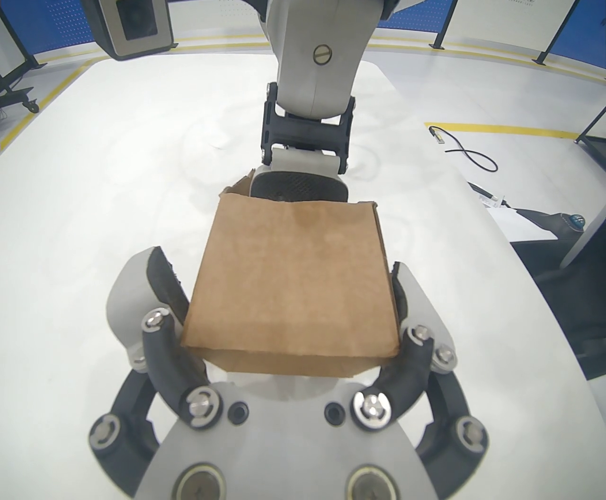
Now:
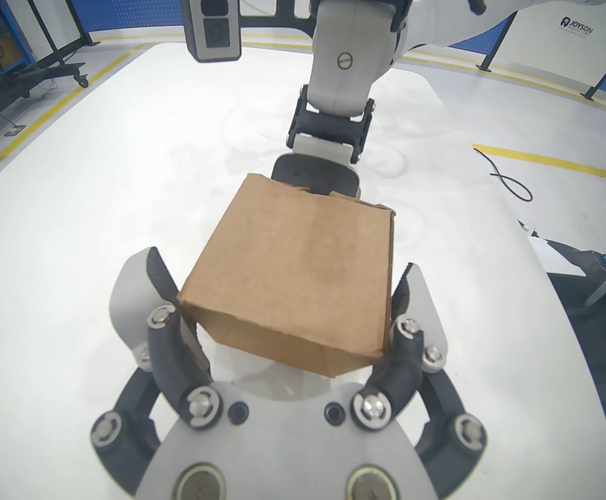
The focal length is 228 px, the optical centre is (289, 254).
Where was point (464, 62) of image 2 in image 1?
[417, 43]
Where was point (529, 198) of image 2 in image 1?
[494, 168]
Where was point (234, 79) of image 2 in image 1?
[180, 88]
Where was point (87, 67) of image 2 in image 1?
[35, 92]
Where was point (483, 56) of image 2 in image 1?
[434, 34]
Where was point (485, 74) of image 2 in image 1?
[438, 52]
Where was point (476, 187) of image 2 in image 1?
[438, 171]
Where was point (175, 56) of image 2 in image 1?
[116, 71]
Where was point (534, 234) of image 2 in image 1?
[503, 203]
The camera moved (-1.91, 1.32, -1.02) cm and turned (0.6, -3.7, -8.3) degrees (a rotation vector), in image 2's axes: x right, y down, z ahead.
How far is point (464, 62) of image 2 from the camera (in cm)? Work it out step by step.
Match in image 1: (417, 43)
Lens distortion: too large to triangulate
Depth ≈ 238.9 cm
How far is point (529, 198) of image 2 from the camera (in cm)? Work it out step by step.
Match in image 1: (494, 168)
Lens distortion: too large to triangulate
Depth ≈ 119.0 cm
